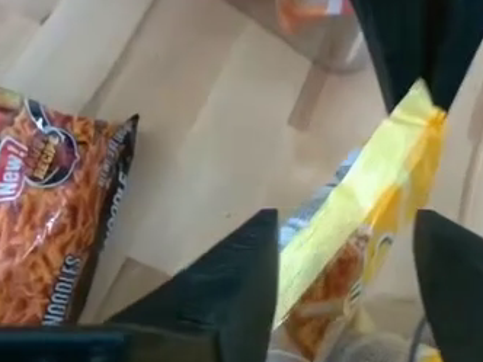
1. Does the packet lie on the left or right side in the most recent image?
right
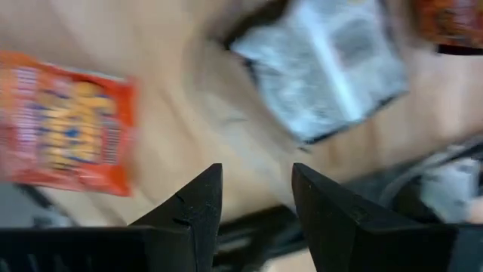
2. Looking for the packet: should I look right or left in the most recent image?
left
